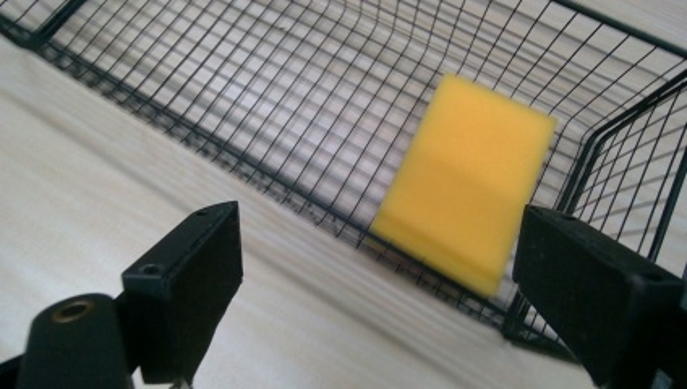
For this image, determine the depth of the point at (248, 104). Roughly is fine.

The photo places the point at (248, 104) at a depth of 9 in.

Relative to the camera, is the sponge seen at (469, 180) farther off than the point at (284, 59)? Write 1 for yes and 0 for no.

0

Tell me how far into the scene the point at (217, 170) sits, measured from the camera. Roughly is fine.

In this image, the depth of the point at (217, 170) is roughly 9 in.

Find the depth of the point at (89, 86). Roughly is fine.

Along the camera's viewing axis, the point at (89, 86) is 9 in out.

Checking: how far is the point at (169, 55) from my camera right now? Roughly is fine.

The distance from the camera to the point at (169, 55) comes out to 10 in.

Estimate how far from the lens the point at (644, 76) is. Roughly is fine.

The z-distance from the camera to the point at (644, 76) is 9 in.

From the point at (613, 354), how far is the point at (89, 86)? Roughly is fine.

The real-world distance between the point at (613, 354) and the point at (89, 86) is approximately 12 in.

